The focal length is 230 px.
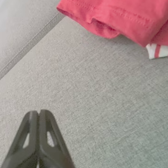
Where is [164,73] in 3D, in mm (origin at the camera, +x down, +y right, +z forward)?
(-7, 59, 191)

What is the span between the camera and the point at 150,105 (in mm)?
180

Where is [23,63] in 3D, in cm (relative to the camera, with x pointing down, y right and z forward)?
(-3.6, -10.5, 39.5)

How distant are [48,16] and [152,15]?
440 mm

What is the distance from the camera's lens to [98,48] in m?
0.262

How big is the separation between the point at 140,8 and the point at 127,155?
0.361 feet

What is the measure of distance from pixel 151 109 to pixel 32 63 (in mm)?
228

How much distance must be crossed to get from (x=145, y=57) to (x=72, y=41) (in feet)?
0.414

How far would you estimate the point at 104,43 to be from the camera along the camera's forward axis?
0.858ft

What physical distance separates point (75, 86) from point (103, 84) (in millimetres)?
34

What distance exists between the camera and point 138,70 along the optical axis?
20.8 cm

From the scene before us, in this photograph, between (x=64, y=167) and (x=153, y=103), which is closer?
(x=64, y=167)

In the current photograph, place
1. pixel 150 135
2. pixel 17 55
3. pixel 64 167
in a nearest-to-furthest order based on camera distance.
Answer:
1. pixel 64 167
2. pixel 150 135
3. pixel 17 55

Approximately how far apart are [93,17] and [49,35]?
0.191m

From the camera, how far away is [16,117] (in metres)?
0.276

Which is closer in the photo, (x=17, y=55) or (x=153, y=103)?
(x=153, y=103)

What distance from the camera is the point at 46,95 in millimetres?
266

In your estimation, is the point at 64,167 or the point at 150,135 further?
the point at 150,135

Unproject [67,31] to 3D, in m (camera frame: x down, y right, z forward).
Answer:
(-0.079, -0.026, 0.352)

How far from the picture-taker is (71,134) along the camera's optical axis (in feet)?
0.676

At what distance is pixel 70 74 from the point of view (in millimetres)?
262

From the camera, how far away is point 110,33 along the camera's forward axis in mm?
239

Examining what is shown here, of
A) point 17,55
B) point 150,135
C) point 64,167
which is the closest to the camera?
point 64,167
